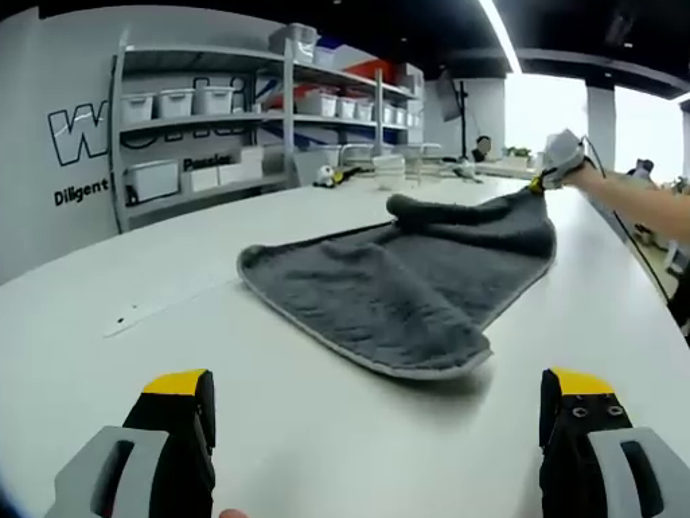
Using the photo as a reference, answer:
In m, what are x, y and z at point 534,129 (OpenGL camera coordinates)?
(3.870, 2.693, -4.518)

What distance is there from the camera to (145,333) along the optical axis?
0.816ft

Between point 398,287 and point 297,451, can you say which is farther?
point 398,287

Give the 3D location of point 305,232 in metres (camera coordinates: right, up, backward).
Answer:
(-0.077, 0.053, -0.560)

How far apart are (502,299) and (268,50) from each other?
347.6cm

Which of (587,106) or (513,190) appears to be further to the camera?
(587,106)

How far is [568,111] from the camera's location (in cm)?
389.9

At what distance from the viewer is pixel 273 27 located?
247.3 centimetres

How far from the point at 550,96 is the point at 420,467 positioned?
6.675 metres

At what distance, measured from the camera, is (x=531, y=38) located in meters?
2.833

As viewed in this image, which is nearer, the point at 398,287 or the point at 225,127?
the point at 398,287

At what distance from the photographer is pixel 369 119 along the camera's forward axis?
3302mm

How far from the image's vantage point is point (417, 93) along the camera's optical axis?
4201 mm

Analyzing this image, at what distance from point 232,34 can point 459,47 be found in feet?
13.400

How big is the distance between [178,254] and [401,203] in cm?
43.3

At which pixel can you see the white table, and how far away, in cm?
(277, 467), 13.0 cm

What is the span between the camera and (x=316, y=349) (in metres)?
0.234

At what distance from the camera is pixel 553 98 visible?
13.176ft
